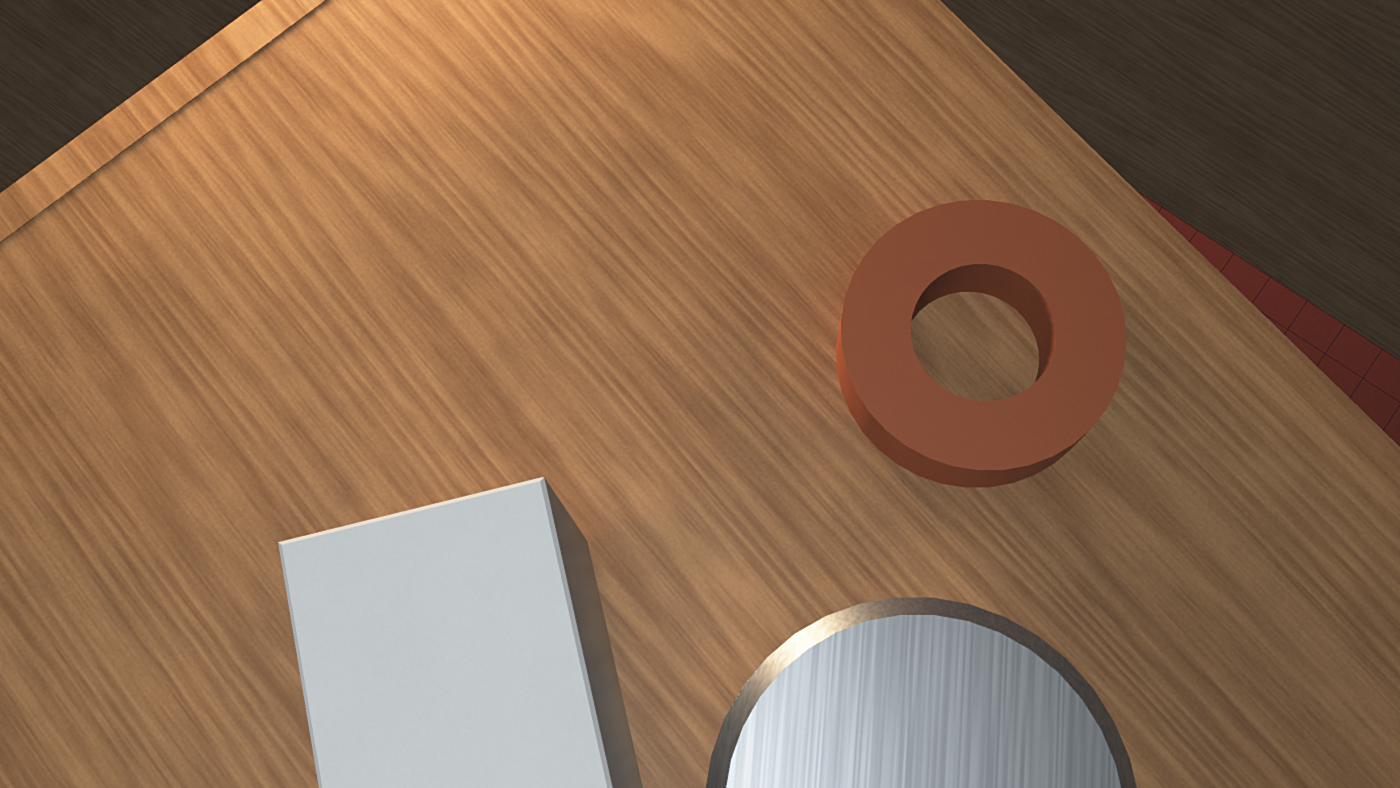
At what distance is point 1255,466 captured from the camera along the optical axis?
1.070ft

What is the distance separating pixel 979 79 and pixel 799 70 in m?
0.045

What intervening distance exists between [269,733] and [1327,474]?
246 mm

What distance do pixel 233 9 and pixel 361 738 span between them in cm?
166.7

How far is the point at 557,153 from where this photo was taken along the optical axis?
352mm

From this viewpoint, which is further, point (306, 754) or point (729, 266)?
point (729, 266)

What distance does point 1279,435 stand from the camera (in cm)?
32.8

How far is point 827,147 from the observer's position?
1.149 ft

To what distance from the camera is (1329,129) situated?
1.652 meters

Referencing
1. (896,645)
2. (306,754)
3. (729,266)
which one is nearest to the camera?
(896,645)

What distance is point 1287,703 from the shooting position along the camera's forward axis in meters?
0.312

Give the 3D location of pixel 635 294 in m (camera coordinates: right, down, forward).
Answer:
(-0.015, -0.024, 0.342)

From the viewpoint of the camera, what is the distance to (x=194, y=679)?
322 mm

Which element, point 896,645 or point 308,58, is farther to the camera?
point 308,58

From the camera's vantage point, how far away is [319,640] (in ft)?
0.821

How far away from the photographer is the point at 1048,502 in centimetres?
32.5

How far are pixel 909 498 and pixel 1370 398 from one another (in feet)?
2.024

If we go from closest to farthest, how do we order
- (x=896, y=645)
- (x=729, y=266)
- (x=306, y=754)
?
1. (x=896, y=645)
2. (x=306, y=754)
3. (x=729, y=266)

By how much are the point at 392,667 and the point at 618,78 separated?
0.170 m

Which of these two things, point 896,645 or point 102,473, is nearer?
point 896,645

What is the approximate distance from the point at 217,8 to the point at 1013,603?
5.419ft

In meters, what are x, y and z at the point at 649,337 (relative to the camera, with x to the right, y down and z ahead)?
(-0.012, -0.013, 0.339)

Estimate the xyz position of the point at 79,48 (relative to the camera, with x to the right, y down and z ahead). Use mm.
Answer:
(-754, -420, 1735)
